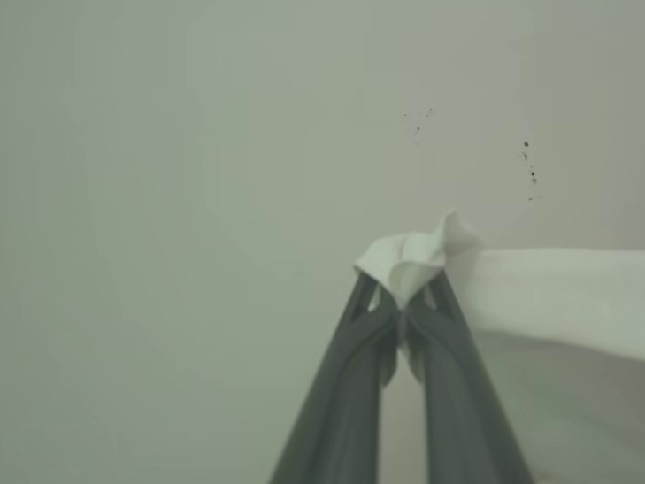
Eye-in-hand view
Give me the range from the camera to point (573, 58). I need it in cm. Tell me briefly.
The camera is separated from point (573, 58) by 31.5 cm.
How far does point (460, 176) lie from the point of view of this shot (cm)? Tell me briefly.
Looking through the camera, point (460, 176) is about 33.5 cm away.
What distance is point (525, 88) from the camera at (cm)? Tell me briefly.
In camera coordinates, point (525, 88) has a depth of 32.2 cm.
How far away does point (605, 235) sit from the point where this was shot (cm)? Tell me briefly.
The camera sees point (605, 235) at a depth of 31.3 cm.
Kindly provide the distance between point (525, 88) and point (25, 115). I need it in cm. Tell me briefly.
The real-world distance between point (525, 88) and point (25, 115) is approximately 43.1 cm.
